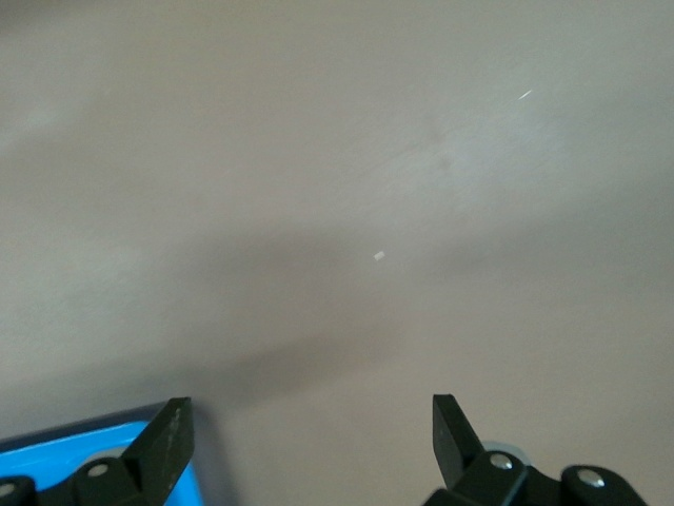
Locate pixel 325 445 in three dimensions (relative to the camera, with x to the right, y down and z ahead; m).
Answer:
(-0.011, 0.160, 0.340)

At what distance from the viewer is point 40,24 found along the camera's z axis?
0.31 m

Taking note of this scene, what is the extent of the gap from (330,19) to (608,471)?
319mm

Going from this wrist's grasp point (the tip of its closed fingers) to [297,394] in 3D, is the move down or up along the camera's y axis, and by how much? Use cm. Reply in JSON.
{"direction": "down", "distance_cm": 5.6}

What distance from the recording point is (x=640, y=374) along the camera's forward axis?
0.33m

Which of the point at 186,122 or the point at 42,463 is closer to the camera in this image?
the point at 186,122

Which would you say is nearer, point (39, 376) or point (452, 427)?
point (452, 427)

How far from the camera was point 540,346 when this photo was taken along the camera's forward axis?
1.078 feet

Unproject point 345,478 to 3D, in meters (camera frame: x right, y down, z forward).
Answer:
(0.005, 0.189, 0.342)

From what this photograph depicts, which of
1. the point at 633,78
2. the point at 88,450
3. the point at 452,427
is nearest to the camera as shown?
the point at 452,427

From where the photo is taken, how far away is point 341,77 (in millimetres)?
310

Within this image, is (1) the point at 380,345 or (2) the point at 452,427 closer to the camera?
(2) the point at 452,427

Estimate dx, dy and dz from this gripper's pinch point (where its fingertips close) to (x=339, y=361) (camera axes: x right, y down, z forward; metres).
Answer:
(0.011, 0.027, 0.169)

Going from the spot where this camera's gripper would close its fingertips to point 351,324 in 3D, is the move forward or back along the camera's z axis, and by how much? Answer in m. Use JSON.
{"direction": "forward", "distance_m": 0.166}

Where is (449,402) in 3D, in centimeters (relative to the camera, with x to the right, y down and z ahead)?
(3.8, 5.1, 14.0)

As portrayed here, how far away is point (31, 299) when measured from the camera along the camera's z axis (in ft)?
1.08

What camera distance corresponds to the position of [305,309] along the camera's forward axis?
1.079 ft

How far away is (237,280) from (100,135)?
0.16 meters

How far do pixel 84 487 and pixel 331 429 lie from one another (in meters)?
0.26

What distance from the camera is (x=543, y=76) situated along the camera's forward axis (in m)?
0.31

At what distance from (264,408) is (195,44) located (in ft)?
0.96

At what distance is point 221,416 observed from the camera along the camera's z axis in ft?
1.11

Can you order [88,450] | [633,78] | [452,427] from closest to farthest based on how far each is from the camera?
[452,427] < [633,78] < [88,450]

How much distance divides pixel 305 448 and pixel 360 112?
27.7 cm

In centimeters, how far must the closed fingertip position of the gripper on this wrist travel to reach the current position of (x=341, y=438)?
19.9

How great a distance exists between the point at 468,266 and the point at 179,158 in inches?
9.55

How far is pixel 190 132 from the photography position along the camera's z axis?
31.6 cm
